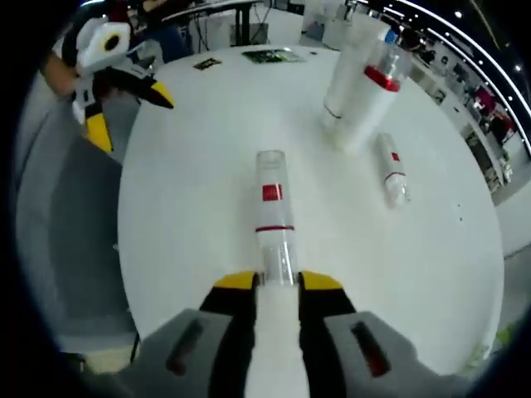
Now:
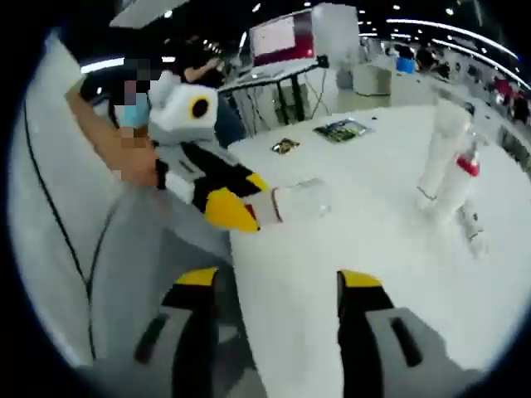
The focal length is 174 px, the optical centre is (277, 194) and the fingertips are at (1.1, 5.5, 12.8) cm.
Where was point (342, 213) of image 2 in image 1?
[235, 125]
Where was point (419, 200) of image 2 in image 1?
[323, 119]
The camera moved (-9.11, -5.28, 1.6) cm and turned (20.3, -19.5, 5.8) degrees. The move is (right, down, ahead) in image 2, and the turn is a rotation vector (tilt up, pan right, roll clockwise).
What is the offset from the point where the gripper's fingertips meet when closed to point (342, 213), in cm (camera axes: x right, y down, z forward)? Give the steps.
Same point in image 1: (235, 125)
Lens distortion: too large to triangulate
Estimated depth ≈ 26.9 cm
Right of the camera ≈ 10.5 cm
Down from the camera ≈ 3.1 cm
Offset = (right, down, depth) − fingertips = (10.5, 3.1, 26.9) − (1.1, 5.5, 12.8) = (9.4, -2.4, 14.1) cm
Would the fingertips close on that exact spot? no
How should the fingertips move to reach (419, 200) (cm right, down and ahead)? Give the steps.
Same point in image 1: (323, 119)
Lens distortion: too large to triangulate
Estimated depth ≈ 22.5 cm
Right of the camera ≈ 24.3 cm
Down from the camera ≈ 1.0 cm
Offset = (right, down, depth) − fingertips = (24.3, 1.0, 22.5) − (1.1, 5.5, 12.8) = (23.2, -4.5, 9.7) cm
Would the fingertips close on that exact spot? no
